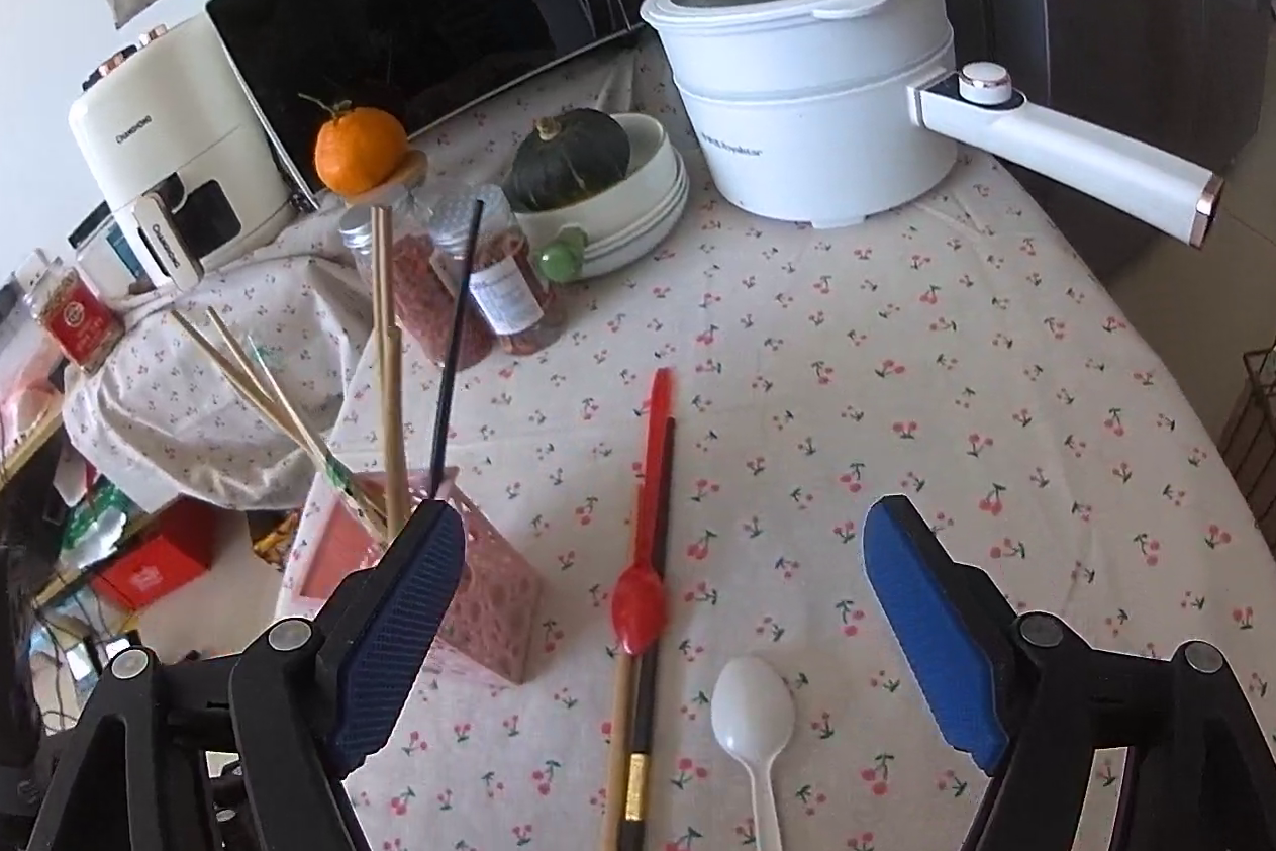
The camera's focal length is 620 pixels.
The squash located at (575, 153) measures 10.0 cm across.
In terms of distance to the camera, between the white electric pot located at (827, 103) and the squash located at (575, 153) the larger belongs to the squash.
